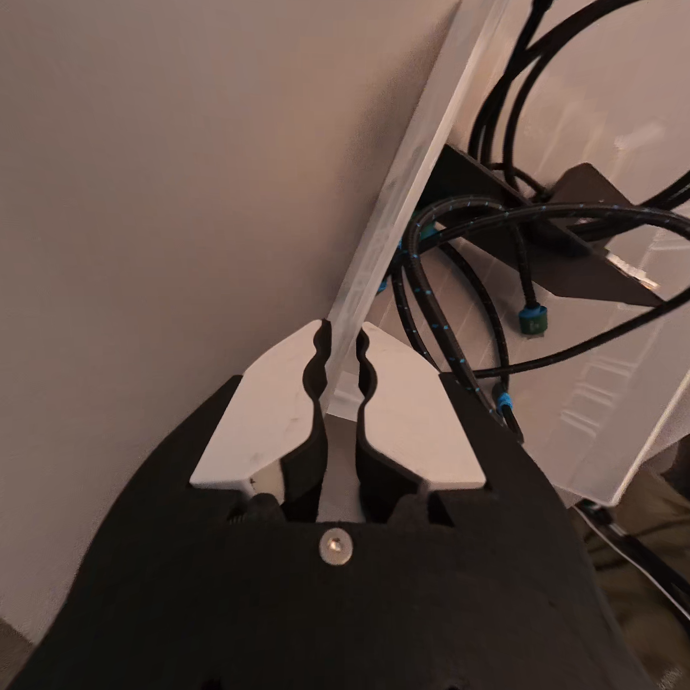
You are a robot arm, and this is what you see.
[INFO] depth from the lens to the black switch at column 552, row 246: 0.169 m.
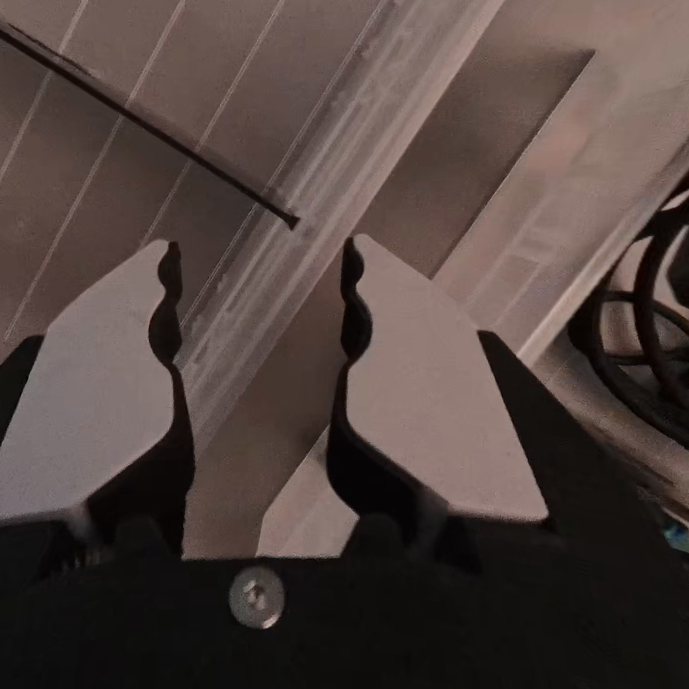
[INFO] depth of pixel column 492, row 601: 0.058 m.
